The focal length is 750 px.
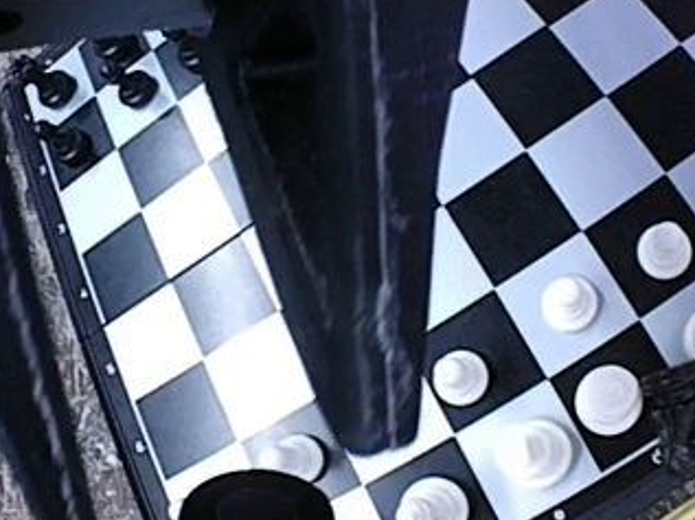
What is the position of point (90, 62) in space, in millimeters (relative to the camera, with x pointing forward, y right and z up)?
(304, -110, 86)

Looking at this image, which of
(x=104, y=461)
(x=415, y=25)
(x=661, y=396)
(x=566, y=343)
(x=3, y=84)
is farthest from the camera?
(x=3, y=84)

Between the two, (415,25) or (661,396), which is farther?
(661,396)

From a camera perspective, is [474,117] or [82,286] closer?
[474,117]

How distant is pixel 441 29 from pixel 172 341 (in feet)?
0.655

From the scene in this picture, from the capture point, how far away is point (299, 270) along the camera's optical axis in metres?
0.101

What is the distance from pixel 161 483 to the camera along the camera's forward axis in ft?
0.799

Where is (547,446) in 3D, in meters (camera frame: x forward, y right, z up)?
(0.198, 0.055, -0.051)

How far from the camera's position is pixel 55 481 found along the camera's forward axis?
6.6 cm

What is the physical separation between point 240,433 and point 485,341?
3.30 inches

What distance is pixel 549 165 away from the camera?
22.6 cm

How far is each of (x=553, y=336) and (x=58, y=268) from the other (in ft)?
0.616

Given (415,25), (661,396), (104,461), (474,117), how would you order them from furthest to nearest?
(104,461)
(474,117)
(661,396)
(415,25)

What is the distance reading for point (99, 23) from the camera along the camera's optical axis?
0.369ft

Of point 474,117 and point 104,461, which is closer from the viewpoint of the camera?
point 474,117

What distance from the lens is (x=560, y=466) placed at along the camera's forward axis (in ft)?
0.646

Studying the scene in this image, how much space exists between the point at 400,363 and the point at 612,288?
14.7 centimetres

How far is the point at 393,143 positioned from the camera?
0.251ft

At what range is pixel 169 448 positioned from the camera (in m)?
0.246

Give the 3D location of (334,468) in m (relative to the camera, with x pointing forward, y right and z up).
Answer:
(0.226, -0.003, -0.064)

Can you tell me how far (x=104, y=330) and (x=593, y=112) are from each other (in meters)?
0.187

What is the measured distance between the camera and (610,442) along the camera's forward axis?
200 mm

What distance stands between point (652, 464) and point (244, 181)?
0.147m
